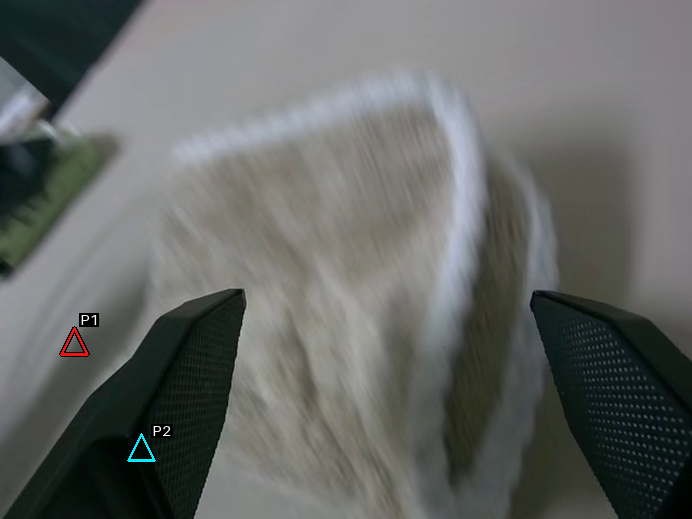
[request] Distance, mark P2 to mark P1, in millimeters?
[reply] 263
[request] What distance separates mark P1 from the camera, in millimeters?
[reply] 274
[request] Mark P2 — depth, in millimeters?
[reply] 56
